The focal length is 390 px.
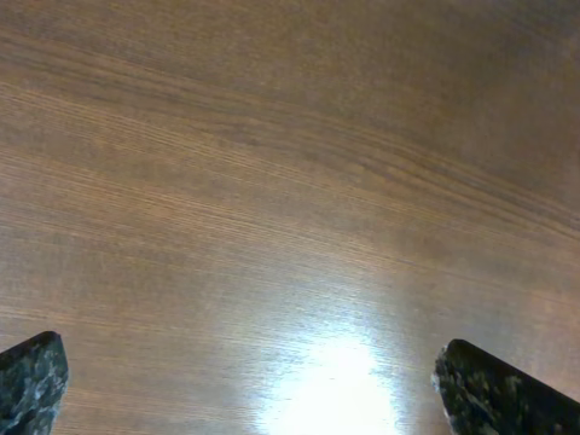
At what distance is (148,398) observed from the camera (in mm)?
323

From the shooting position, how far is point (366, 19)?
0.34m

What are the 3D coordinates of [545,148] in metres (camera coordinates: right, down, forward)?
(0.260, -0.071, 0.417)

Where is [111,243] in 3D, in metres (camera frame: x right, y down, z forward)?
(-0.138, 0.020, 0.295)

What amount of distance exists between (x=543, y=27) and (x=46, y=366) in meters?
0.48

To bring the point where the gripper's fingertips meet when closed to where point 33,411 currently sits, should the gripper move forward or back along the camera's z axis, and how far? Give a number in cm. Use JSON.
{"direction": "back", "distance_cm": 1.7}

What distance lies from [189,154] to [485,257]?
31.3 centimetres

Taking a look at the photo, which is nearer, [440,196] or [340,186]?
[340,186]

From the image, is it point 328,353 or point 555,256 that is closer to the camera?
point 328,353

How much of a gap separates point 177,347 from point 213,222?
0.11 meters

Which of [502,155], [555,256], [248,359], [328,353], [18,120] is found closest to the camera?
[18,120]

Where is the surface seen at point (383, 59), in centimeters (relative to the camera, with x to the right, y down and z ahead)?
(8.1, -13.7, 34.6)

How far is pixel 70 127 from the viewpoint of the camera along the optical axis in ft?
0.90

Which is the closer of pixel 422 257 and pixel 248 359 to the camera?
pixel 248 359

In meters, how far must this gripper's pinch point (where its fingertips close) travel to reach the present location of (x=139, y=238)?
0.23

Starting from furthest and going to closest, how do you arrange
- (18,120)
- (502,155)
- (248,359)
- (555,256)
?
(555,256) → (502,155) → (248,359) → (18,120)

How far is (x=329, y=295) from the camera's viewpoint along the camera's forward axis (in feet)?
1.19

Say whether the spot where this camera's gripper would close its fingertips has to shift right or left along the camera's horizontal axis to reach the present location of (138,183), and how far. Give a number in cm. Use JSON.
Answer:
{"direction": "left", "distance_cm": 10.9}

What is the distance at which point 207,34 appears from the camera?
29.6cm

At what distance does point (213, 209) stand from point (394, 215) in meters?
0.17

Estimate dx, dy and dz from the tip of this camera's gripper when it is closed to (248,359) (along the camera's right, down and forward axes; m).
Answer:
(-0.030, 0.093, 0.252)

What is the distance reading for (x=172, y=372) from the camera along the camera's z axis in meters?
0.33

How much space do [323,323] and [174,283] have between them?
0.464ft

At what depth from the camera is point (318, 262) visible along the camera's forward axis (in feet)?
1.16

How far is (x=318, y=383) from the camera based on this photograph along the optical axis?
374 millimetres

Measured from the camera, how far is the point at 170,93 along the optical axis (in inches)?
11.54

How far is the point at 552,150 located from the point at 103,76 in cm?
43.2
